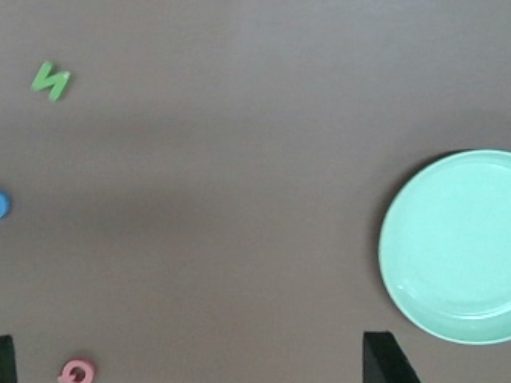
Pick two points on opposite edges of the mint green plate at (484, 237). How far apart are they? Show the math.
Physical size: about 19.4 cm
Opposite edges: (482, 151), (482, 342)
Size in the image = 342 - 151 = 191 px
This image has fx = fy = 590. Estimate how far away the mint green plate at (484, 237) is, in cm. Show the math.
Depth = focal length * physical size / size in the image = 590 * 19.4 / 191 = 59.9 cm
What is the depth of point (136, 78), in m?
0.588
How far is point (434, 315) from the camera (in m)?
0.592
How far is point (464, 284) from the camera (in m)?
0.595
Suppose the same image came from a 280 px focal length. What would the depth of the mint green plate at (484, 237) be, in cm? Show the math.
Depth = focal length * physical size / size in the image = 280 * 19.4 / 191 = 28.4 cm
